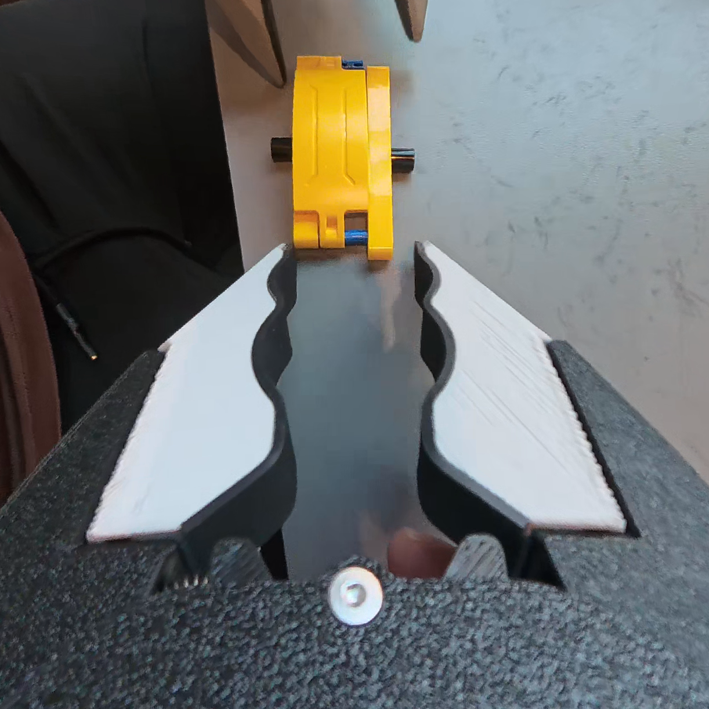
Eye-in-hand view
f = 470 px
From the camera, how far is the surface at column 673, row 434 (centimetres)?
The surface at column 673, row 434 sits about 14.7 centimetres away.

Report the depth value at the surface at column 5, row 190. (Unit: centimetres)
Its depth is about 25.0 centimetres.

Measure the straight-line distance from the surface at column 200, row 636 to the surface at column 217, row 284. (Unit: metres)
approx 0.232 metres

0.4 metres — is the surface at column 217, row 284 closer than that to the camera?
yes

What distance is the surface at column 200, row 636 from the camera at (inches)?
The depth is 2.1 inches.

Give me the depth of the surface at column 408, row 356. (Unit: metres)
About 0.151 metres.

